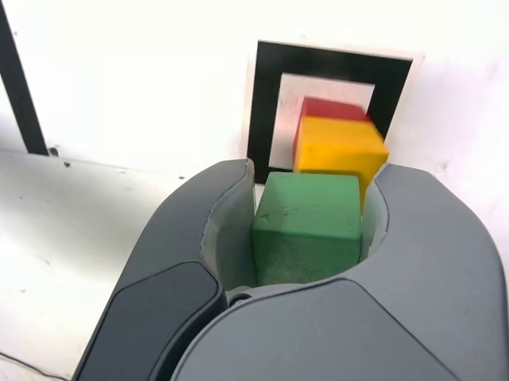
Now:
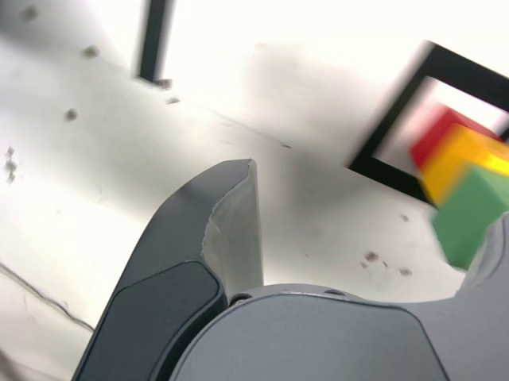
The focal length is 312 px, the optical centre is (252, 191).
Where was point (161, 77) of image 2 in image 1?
[47, 146]
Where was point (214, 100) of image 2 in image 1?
[100, 153]
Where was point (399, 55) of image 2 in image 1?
[239, 61]
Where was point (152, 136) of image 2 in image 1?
[65, 200]
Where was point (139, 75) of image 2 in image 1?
[28, 152]
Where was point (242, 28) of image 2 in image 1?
[91, 83]
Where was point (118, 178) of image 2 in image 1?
[56, 246]
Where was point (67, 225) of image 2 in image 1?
[36, 299]
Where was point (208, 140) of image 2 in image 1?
[113, 190]
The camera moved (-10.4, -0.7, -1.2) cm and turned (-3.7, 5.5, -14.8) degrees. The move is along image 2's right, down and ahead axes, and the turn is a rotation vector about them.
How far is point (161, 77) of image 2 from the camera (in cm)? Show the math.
Same point in image 1: (47, 146)
Lens distortion: small
Without the rotation = (47, 146) rotated by (3.7, -5.5, 14.8) degrees = (20, 62)
Disparity in x = 20 - 161 = -141 px
Pixels from centre = 20 - 252 = -232 px
Depth = (focal length * move right - pixels from centre * move ahead) / disparity = (312 * (-10.4) - (-232) * (-1.2)) / (-141) = (-3244.8 - 278.4) / (-141) = -3523.2 / (-141) = 25.0 cm
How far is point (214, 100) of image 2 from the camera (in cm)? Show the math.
Same point in image 1: (100, 153)
Lens distortion: small
Without the rotation = (100, 153) rotated by (3.7, -5.5, 14.8) degrees = (78, 86)
Disparity in x = 78 - 214 = -136 px
Pixels from centre = 78 - 252 = -174 px
Depth = (focal length * move right - pixels from centre * move ahead) / disparity = (312 * (-10.4) - (-174) * (-1.2)) / (-136) = (-3244.8 - 208.8) / (-136) = -3453.6 / (-136) = 25.4 cm
